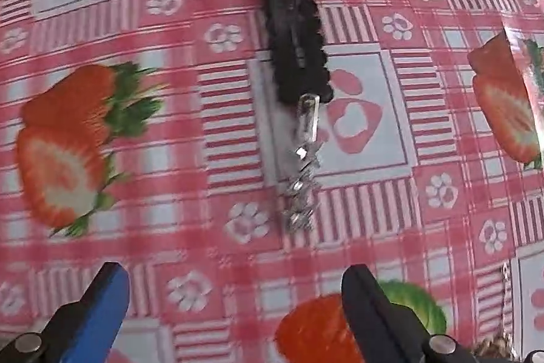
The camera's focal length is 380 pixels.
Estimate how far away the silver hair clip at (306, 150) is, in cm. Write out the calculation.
Physical size: about 6.5 cm
Edge pixels: (296, 231), (314, 94)
Apparent size = sqrt((314 - 296)^2 + (231 - 94)^2) = 138 px
Depth = focal length * physical size / apparent size = 380 * 6.5 / 138 = 17.9 cm
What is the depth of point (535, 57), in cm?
18.0
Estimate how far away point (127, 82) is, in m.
0.183
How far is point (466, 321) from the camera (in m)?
0.154
